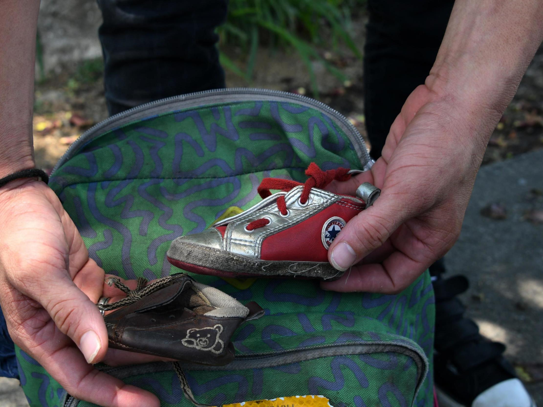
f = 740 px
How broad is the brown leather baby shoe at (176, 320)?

approx. 4.5cm

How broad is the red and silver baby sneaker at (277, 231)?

approx. 5.7cm

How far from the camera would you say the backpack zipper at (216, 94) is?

approx. 48.7cm

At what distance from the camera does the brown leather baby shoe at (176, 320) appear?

approx. 39.0cm

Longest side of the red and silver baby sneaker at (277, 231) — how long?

approx. 12.5cm

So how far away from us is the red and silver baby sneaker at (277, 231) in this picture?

approx. 43.4cm

